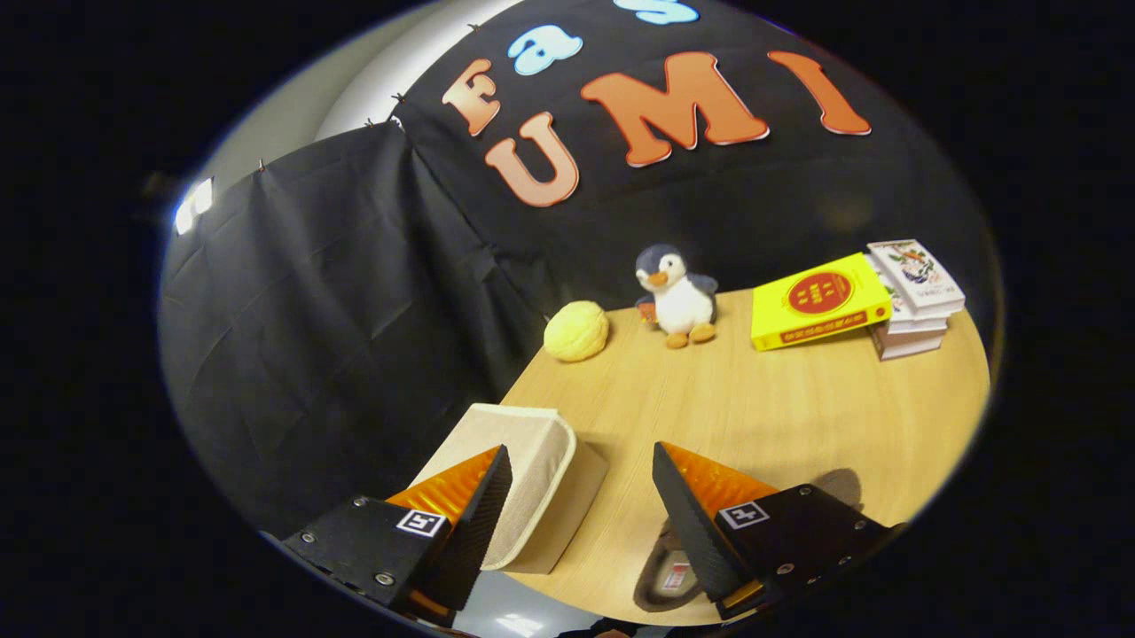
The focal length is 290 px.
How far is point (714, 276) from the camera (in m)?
0.703
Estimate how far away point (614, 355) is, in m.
0.661
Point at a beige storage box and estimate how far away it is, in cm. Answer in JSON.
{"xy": [557, 466], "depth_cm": 30.4}
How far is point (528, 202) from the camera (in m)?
0.848
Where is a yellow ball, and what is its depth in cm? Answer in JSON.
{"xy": [573, 333], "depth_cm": 66.6}
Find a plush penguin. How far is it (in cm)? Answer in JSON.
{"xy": [679, 289], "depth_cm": 55.5}
